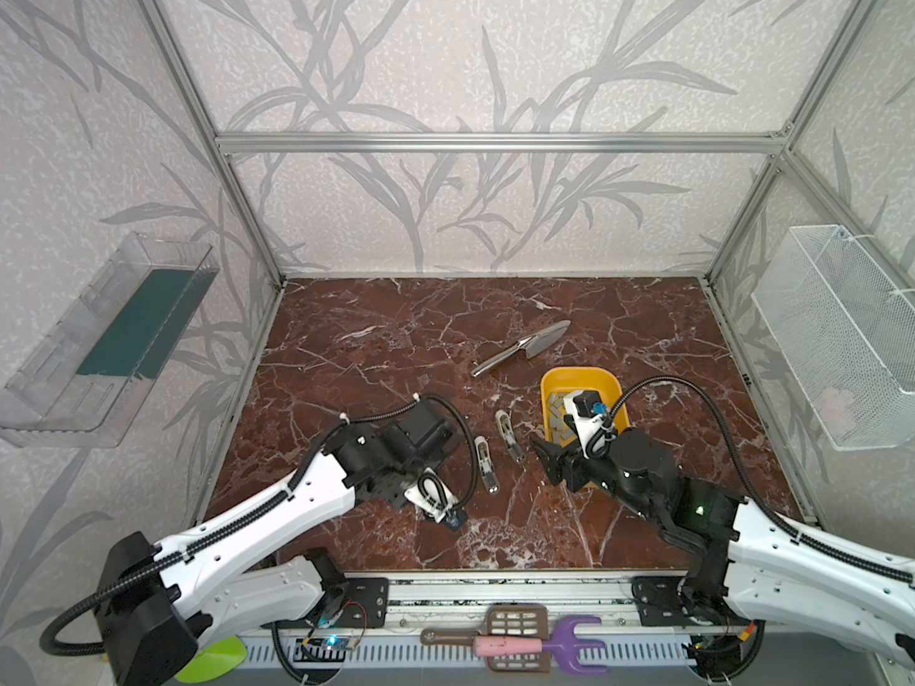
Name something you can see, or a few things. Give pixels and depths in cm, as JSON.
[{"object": "purple toy rake pink handle", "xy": [566, 643], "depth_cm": 70.1}, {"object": "silver metal trowel", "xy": [535, 343], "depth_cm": 108.6}, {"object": "brown toy spatula", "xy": [519, 620], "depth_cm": 74.3}]
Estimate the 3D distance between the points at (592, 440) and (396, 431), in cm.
26.9
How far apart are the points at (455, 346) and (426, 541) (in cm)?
43.1
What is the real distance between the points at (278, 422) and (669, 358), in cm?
88.8
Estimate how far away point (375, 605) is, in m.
0.746
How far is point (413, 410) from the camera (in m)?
0.606
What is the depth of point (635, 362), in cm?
107.4
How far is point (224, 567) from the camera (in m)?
0.422
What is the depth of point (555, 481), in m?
0.687
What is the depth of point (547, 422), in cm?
89.9
